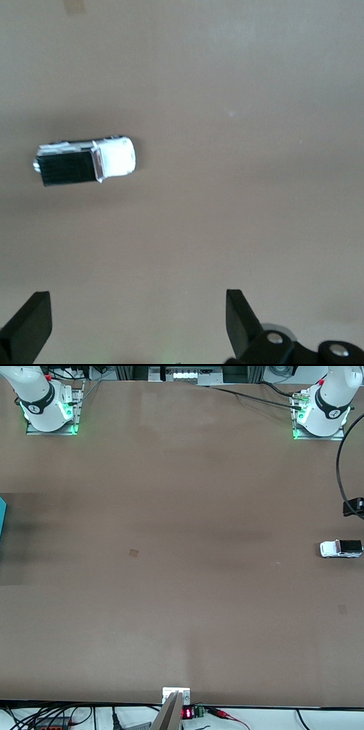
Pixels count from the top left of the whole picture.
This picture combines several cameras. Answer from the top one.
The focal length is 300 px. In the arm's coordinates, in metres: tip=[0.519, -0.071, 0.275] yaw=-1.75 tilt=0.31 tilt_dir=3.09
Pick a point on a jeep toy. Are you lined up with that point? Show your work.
Jeep toy: pixel (86, 160)
Where the gripper would land: (142, 149)
Error right in the image ≈ -0.073 m
Error up in the image ≈ 0.001 m
Image right, in the arm's axes = (cos(yaw), sin(yaw)) = (cos(-1.75), sin(-1.75)) = (-0.178, -0.984)
Image up, in the arm's axes = (-sin(yaw), cos(yaw)) = (0.984, -0.178)
Move = error right × image right + error up × image up = -0.073 × (-0.178, -0.984) + 0.001 × (0.984, -0.178) = (0.014, 0.072) m
New position = tip + move = (0.519, -0.071) + (0.014, 0.072) = (0.533, 0.001) m
Length of the move = √(0.014² + 0.072²) = 0.073 m
Lined up (within 0.02 m)? 0.073 ≥ 0.02, so no
